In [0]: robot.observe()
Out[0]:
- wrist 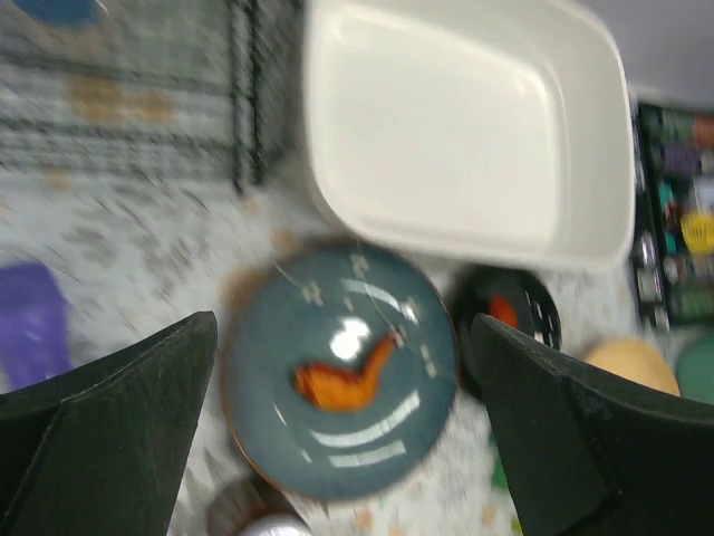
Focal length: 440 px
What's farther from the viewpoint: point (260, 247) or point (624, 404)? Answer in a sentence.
Measured from the camera, the farther of point (260, 247) and point (624, 404) is point (260, 247).

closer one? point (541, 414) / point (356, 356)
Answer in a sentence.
In this photo, of point (541, 414) and point (356, 356), the one closer to the camera is point (541, 414).

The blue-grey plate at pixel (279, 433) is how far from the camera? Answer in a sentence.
Looking through the camera, the blue-grey plate at pixel (279, 433) is about 33.8 cm away.

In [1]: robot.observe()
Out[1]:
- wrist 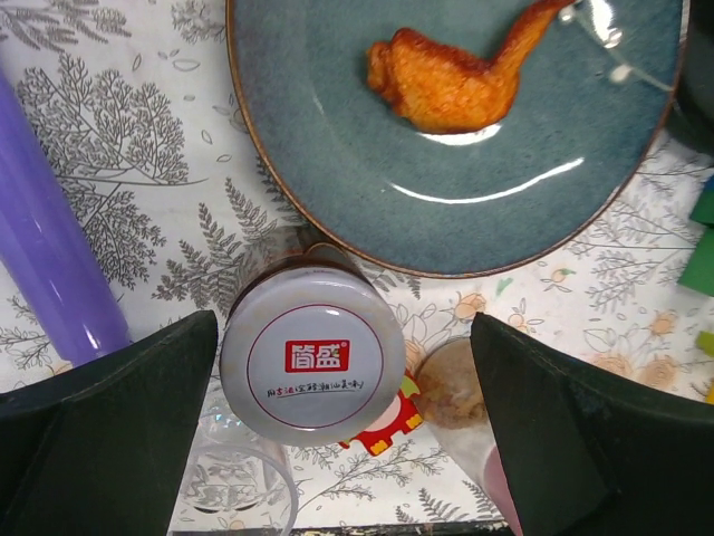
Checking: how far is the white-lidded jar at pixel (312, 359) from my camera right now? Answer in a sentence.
The image puts the white-lidded jar at pixel (312, 359) at a depth of 13.9 cm.

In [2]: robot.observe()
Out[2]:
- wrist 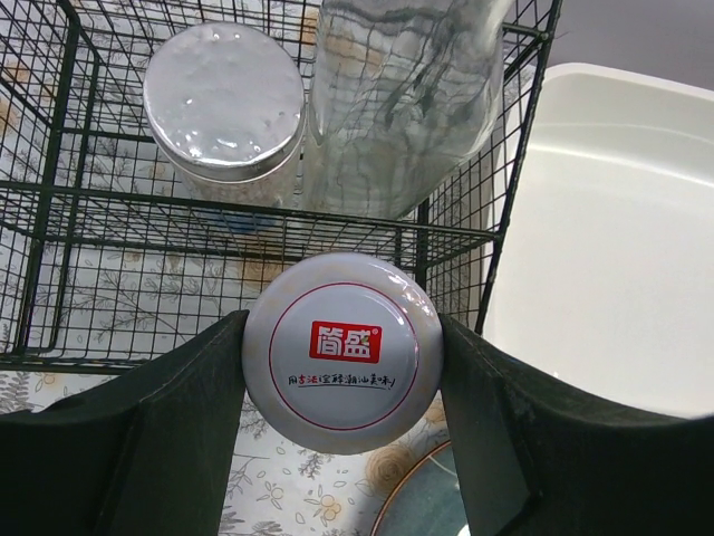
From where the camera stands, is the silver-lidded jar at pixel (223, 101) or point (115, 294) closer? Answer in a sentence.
Between the silver-lidded jar at pixel (223, 101) and point (115, 294), the one that comes first in depth is the silver-lidded jar at pixel (223, 101).

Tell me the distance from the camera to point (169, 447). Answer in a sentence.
The camera is separated from point (169, 447) by 8.2 cm.

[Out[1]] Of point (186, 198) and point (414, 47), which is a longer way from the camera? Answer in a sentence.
Between point (186, 198) and point (414, 47), the greater distance from the camera belongs to point (186, 198).

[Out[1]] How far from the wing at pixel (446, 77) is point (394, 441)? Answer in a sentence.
The estimated distance from the wing at pixel (446, 77) to point (394, 441) is 20.6 cm.

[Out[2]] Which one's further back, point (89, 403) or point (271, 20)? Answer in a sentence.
Ranking point (89, 403) and point (271, 20) by depth, the farther comes out as point (271, 20).

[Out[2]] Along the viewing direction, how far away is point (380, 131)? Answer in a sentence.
The image puts point (380, 131) at a depth of 14.5 cm.

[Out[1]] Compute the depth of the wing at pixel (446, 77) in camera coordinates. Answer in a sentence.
The wing at pixel (446, 77) has a depth from the camera of 18.7 cm.

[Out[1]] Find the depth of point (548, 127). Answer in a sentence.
The image puts point (548, 127) at a depth of 22.3 cm.

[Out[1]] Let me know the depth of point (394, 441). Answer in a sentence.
The camera depth at point (394, 441) is 27.0 cm.

